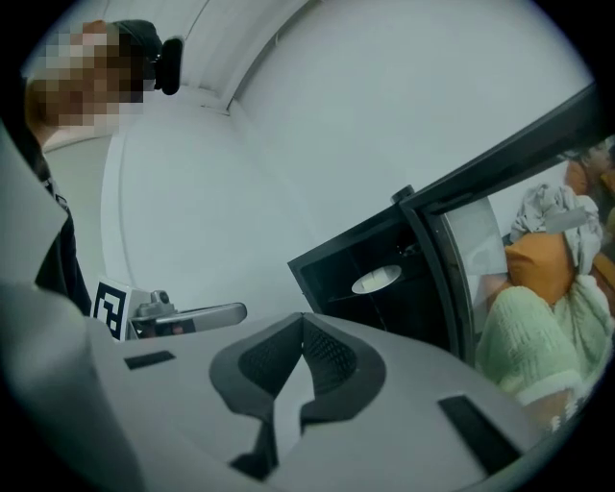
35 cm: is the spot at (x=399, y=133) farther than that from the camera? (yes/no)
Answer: Yes.
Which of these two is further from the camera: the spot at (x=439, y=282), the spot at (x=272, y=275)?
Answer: The spot at (x=272, y=275).
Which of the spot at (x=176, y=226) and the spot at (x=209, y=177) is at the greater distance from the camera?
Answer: The spot at (x=209, y=177).
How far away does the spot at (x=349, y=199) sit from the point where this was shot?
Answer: Around 75.4 cm.
